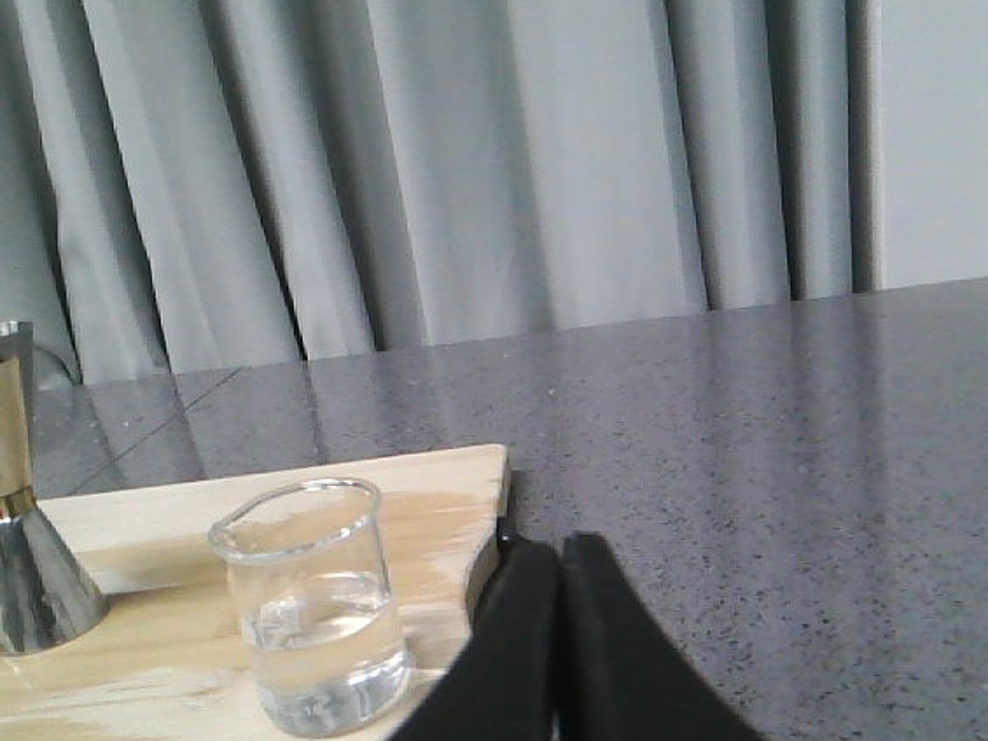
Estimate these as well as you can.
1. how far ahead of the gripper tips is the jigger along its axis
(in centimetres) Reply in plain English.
Around 17.1 cm to go.
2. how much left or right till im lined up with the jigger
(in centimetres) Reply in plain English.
18.7 cm to the left, roughly.
